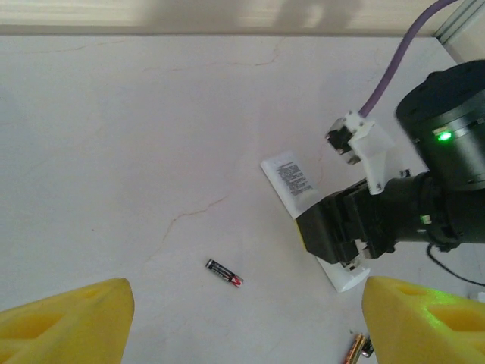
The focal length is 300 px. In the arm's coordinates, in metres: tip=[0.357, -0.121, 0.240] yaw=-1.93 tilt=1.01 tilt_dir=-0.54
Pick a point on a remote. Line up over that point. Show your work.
Remote: pixel (290, 180)
Spot straight below the gripper: (181, 335)
Error right in the picture ≈ 0.116 m
Error up in the picture ≈ 0.173 m
Picture right, in the arm's axes = (cos(yaw), sin(yaw)) = (cos(-1.93), sin(-1.93)) = (-0.352, -0.936)
Picture up, in the arm's axes = (-sin(yaw), cos(yaw)) = (0.936, -0.352)
Move = error right × picture right + error up × picture up = 0.116 × (-0.352, -0.936) + 0.173 × (0.936, -0.352) = (0.121, -0.169) m
Target = tip + move = (0.357, -0.121) + (0.121, -0.169) = (0.478, -0.290) m
Length of the move = √(0.121² + (-0.169)²) = 0.208 m
Lined up before moving (within 0.02 m)? 0.208 ≥ 0.02, so no
